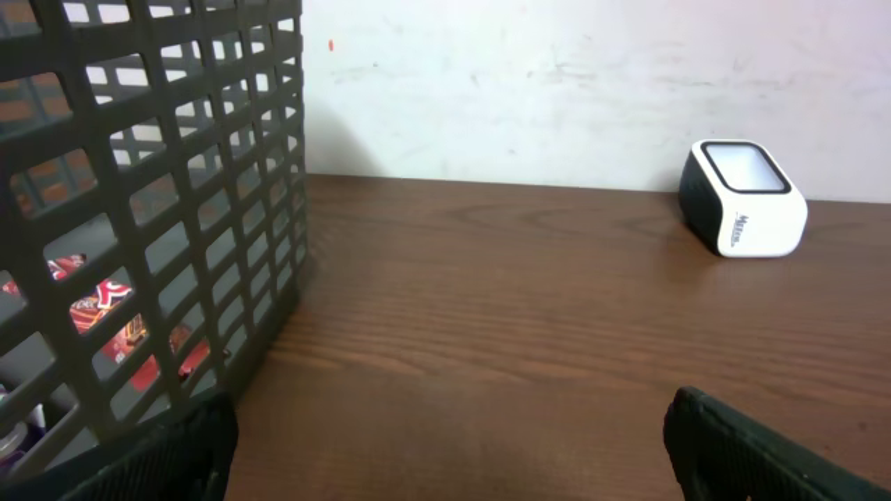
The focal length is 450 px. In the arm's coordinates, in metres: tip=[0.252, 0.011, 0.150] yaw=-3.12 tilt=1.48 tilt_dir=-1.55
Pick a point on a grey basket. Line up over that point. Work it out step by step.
Grey basket: at (153, 169)
Where the gripper would land: below the image
Offset right in the image: about -0.114 m
Offset up in the image: about 0.099 m
Image right, in the arm's axes = (cos(yaw), sin(yaw)) = (cos(-3.12), sin(-3.12)) = (-1.000, -0.022)
Image up, in the arm's axes = (-sin(yaw), cos(yaw)) = (0.022, -1.000)
Move = offset right * image right + offset up * image up = -0.114 * (-1.000, -0.022) + 0.099 * (0.022, -1.000) = (0.116, -0.096) m
Goal = tip + move = (0.252, 0.011) + (0.116, -0.096) = (0.368, -0.085) m
Distance to move = sqrt(0.116^2 + (-0.096)^2) = 0.151 m
Already lined up (within 0.02 m)? 0.151 >= 0.02, so no
